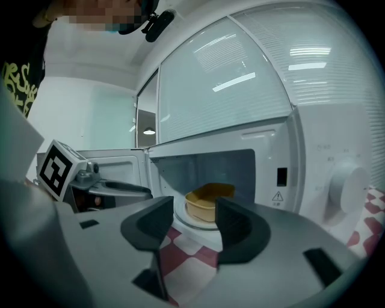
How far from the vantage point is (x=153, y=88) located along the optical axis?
1.29 m

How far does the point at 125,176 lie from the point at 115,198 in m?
0.17

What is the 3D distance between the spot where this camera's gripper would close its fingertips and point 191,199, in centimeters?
19.0

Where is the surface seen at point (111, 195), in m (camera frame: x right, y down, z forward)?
(-0.109, 0.058, 0.093)

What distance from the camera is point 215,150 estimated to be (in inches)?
5.28

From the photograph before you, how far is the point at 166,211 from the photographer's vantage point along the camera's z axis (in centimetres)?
9.0

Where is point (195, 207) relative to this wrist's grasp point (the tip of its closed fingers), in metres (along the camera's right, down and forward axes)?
(0.015, 0.090, 0.109)

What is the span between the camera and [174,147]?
0.632ft

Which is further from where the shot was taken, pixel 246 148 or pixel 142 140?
pixel 142 140

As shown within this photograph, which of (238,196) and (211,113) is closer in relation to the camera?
(238,196)

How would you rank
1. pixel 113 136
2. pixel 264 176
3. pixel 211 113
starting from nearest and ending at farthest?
pixel 264 176 < pixel 211 113 < pixel 113 136

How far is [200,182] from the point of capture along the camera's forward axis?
46.8 cm

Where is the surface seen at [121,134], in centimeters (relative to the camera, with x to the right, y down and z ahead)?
(-123.7, -32.7, 135.4)

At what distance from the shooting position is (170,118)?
2.656 feet

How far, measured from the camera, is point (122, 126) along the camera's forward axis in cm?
136.2

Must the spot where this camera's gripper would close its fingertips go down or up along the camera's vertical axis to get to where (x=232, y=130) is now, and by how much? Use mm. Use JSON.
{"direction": "up", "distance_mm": 84}

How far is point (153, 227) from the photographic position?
66 millimetres

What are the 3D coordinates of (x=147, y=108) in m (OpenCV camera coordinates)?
(-0.889, -0.893, 1.615)

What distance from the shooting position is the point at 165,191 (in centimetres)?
33.2

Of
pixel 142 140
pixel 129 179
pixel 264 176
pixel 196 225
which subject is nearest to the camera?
pixel 264 176

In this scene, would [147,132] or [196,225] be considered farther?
[147,132]

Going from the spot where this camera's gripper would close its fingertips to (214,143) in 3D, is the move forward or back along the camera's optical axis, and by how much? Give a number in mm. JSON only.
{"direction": "forward", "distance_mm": 29}

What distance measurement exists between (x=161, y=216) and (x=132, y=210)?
3.0cm

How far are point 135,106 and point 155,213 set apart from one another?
2075 millimetres

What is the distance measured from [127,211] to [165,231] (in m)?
0.05

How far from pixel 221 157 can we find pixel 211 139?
0.972 feet

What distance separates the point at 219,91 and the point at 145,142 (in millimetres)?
1556
